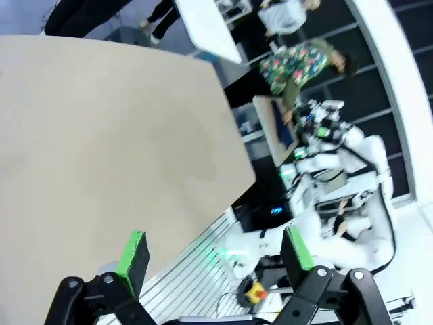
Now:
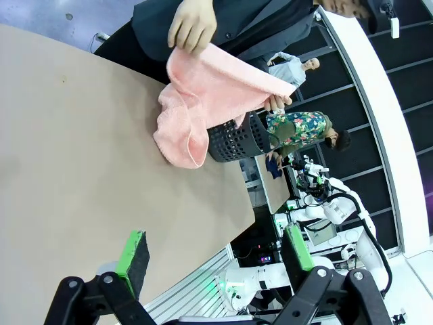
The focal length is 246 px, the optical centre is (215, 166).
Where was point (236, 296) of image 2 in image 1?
[238, 264]
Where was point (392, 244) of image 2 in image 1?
[404, 190]
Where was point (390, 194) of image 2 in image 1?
[400, 139]
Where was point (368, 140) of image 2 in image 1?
[376, 82]
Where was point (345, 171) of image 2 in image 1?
[354, 115]
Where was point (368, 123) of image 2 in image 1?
[374, 64]
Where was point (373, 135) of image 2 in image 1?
[380, 77]
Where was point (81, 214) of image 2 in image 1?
[33, 223]
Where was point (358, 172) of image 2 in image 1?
[367, 115]
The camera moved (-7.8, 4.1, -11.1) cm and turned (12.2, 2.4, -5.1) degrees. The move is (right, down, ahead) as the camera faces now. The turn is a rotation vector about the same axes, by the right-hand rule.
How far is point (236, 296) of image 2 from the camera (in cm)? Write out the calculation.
In image 1: (238, 264)
Lens distortion: too large to triangulate
Depth ≈ 99.8 cm
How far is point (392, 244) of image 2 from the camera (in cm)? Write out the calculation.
In image 1: (404, 190)
Lens distortion: too large to triangulate
Depth ≈ 392.8 cm
